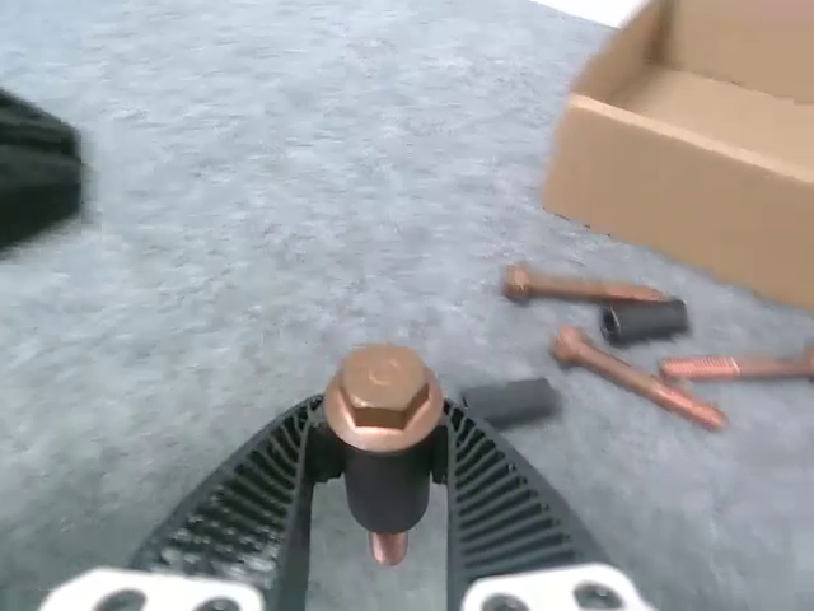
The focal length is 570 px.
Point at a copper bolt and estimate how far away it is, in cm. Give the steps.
Position in the image: (572, 349)
Edges: (556, 339), (716, 429)
Size in pixels = √((716 - 556)² + (429 - 339)²) = 184 px
Physical size ≈ 7.2 cm
Distance = focal length · physical size / size in pixels = 570 · 7.2 / 184 = 22.3 cm
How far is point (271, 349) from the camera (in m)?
0.254
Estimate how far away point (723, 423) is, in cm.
23.2
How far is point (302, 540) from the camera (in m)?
0.094
